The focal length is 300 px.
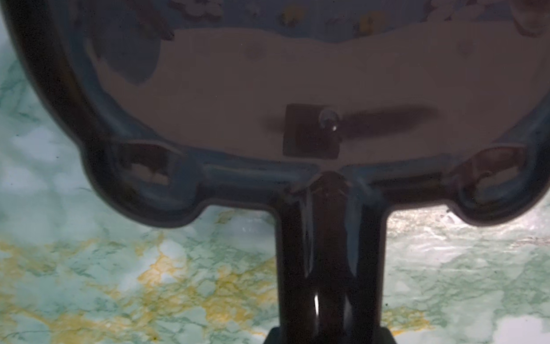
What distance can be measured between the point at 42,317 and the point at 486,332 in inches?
8.66

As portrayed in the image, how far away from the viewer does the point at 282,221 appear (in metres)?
0.080

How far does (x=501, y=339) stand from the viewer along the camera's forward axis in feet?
0.427

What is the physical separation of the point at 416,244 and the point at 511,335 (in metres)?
0.070

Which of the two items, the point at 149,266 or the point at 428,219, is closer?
the point at 428,219

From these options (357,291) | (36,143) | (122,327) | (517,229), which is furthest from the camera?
(122,327)

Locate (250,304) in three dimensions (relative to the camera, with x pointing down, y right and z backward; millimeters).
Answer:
(60, -10, -149)

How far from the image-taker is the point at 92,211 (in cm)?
14.8

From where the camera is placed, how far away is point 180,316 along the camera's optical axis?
0.158 meters

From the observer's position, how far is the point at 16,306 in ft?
0.564

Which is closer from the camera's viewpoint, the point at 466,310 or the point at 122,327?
the point at 466,310

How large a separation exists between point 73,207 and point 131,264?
0.033m

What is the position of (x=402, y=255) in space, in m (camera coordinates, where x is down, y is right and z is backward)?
(0.035, 0.058, -0.127)

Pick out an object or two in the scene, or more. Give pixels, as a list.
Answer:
- dark dustpan (322, 63)

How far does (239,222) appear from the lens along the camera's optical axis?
13.7 cm

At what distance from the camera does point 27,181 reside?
14.9cm

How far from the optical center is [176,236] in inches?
5.70
